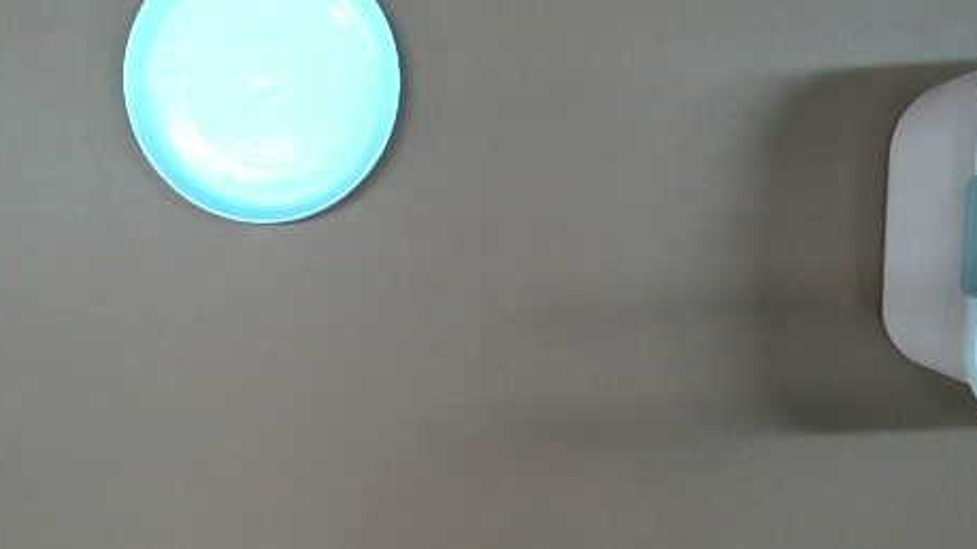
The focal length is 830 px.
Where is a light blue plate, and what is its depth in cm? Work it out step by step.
Location: (260, 73)
Edge pixels: (124, 79), (399, 79)
Span in the image = 399 - 124 = 275 px
True span ≈ 18.4 cm
Depth = focal length * true span / span in the image = 830 * 18.4 / 275 = 55.5 cm
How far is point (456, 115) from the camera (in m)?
0.57
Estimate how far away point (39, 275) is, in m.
0.59
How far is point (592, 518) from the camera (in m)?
0.61
